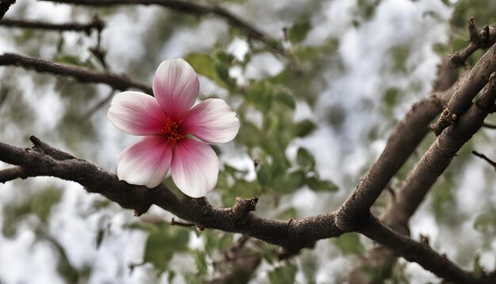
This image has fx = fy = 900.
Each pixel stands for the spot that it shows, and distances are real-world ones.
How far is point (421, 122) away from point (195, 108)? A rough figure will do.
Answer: 14 centimetres
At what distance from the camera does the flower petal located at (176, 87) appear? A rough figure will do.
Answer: 42 centimetres
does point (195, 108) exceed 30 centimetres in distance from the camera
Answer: yes
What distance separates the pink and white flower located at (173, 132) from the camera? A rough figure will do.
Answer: 43 centimetres
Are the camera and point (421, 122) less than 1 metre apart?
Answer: yes
